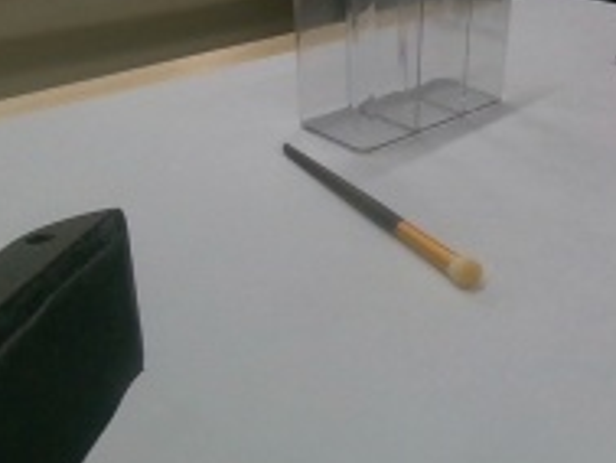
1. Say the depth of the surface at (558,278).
About 28.0 cm.
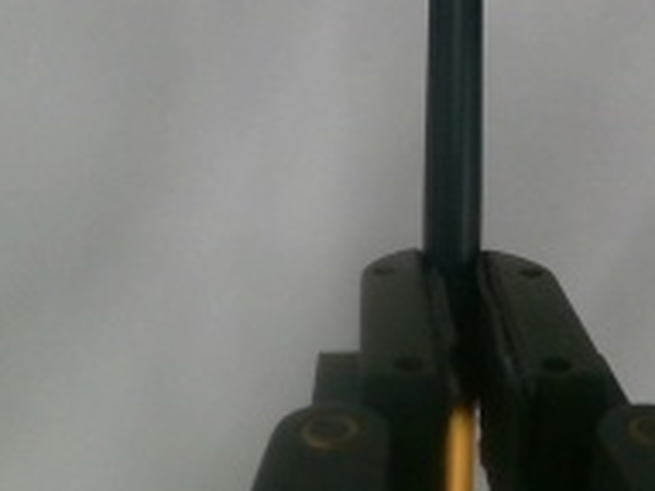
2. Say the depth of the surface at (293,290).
About 16.5 cm.
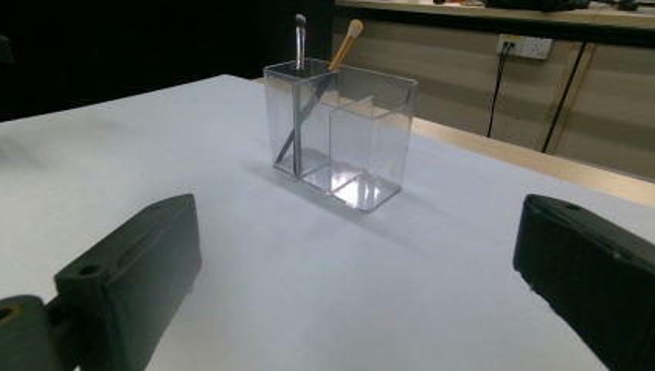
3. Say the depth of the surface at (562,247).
About 7.0 cm.
